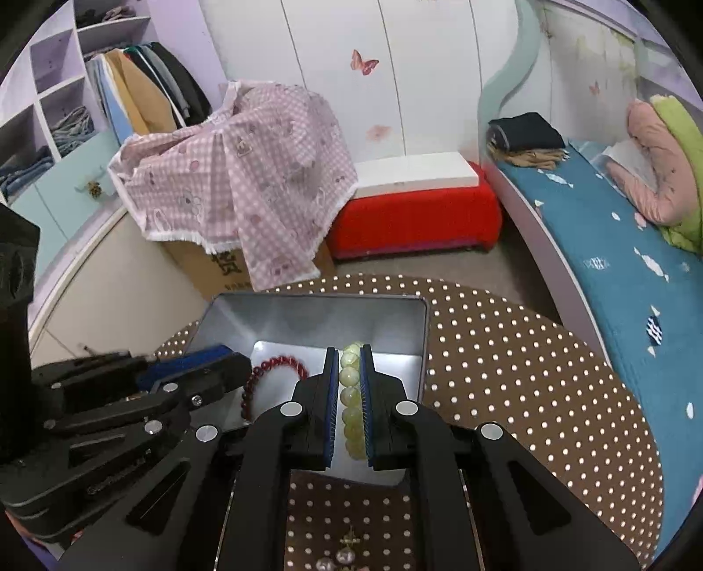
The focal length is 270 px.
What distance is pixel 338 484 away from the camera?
13.8 centimetres

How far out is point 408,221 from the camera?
42.34 inches

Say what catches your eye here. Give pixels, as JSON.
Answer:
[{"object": "red bracelet", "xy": [281, 363]}, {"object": "pale yellow-green bead bracelet", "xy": [350, 395]}]

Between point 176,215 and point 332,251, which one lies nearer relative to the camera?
point 176,215

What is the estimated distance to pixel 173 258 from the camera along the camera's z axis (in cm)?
83.1

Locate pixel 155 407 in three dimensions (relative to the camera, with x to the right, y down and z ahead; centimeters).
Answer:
(-7.1, 4.3, 7.6)

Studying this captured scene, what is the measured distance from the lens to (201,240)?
66.9cm

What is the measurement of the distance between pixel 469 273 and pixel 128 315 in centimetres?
132.6

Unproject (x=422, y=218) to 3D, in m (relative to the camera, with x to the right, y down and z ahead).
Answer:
(0.312, -0.304, 1.061)

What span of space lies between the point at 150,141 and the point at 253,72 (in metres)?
0.637

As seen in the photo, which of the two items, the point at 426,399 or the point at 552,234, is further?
the point at 552,234

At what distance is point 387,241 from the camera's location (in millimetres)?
1164

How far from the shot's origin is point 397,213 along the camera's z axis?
1.052m

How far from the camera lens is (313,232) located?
84.9cm

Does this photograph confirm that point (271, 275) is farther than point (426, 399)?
Yes

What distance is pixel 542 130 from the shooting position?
0.754 m

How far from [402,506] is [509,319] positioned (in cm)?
15.3

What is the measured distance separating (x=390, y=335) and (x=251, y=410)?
11.6 cm
